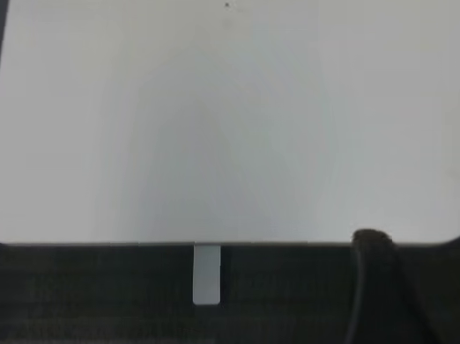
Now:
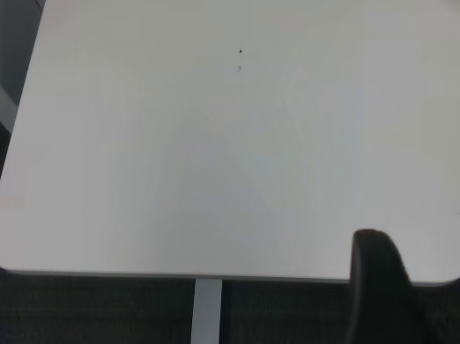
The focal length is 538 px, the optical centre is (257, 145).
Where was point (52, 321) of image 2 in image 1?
[54, 278]
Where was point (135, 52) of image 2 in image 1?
[117, 11]
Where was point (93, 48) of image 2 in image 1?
[73, 8]
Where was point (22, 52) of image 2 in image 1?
[1, 12]
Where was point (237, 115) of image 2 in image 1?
[227, 76]
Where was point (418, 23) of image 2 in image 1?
out of view
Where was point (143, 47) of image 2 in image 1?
[125, 5]
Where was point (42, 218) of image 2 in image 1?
[31, 190]
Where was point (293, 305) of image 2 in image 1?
[292, 255]
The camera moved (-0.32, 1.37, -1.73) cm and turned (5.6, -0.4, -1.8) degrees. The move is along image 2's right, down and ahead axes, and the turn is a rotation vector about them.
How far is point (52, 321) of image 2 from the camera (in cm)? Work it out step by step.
Match in image 1: (54, 278)
Lens distortion: small
Corrected for the turn = (54, 278) rotated by (-5.6, 0.4, 1.8) degrees = (47, 328)
Disparity in y = 328 − 321 = 7 px, too small to triangulate
Depth ≈ 138.4 cm
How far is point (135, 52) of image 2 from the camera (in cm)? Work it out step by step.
Match in image 1: (117, 11)
Lens distortion: small
Corrected for the turn = (117, 11) rotated by (-5.6, 0.4, 1.8) degrees = (127, 62)
Disparity in y = 62 − 52 = 10 px
Pixels from centre = 62 − 145 = -83 px
Depth = (focal length × move down − pixels from centre × move ahead) / disparity = (538 × 1.37 − (-83) × (-1.73)) / 10 = (737.06 − 143.59) / 10 = 593.47 / 10 = 59.3 cm
